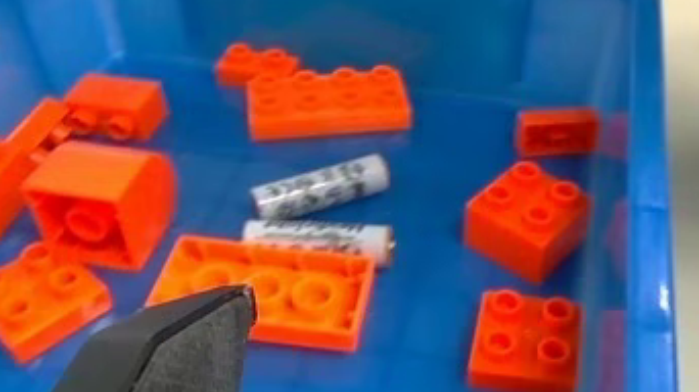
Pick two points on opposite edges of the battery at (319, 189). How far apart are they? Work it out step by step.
True span ≈ 4.5 cm
Edges: (257, 207), (387, 171)
Span in the image = sqrt((387 - 257)^2 + (207 - 171)^2) = 135 px
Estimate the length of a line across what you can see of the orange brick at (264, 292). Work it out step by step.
True span ≈ 6.2 cm
Edges: (159, 279), (367, 306)
Span in the image = sqrt((367 - 159)^2 + (306 - 279)^2) = 210 px
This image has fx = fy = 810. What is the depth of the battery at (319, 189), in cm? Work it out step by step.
Distance = focal length * true span / span in the image = 810 * 4.5 / 135 = 27.0 cm
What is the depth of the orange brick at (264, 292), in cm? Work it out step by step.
Distance = focal length * true span / span in the image = 810 * 6.2 / 210 = 23.9 cm
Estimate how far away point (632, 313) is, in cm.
17.3
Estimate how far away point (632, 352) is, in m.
0.165
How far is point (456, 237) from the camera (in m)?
0.266
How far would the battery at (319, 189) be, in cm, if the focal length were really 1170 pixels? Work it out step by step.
Distance = focal length * true span / span in the image = 1170 * 4.5 / 135 = 39.0 cm
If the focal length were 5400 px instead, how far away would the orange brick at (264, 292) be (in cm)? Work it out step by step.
Distance = focal length * true span / span in the image = 5400 * 6.2 / 210 = 159.4 cm
